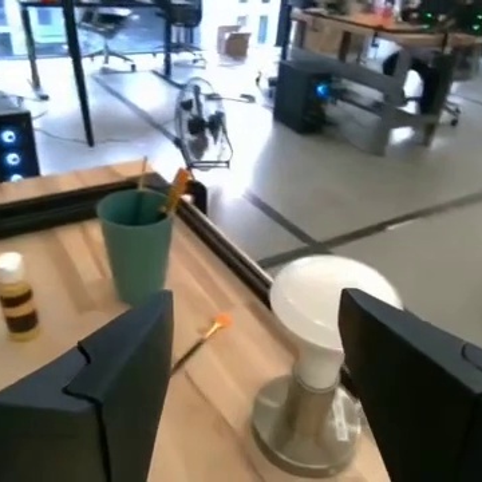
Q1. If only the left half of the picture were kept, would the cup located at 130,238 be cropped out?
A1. no

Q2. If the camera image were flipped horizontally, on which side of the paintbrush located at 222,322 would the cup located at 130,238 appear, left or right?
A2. right

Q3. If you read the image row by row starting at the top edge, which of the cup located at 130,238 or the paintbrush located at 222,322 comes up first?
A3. the cup

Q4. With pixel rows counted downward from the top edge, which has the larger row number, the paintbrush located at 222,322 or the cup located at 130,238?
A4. the paintbrush

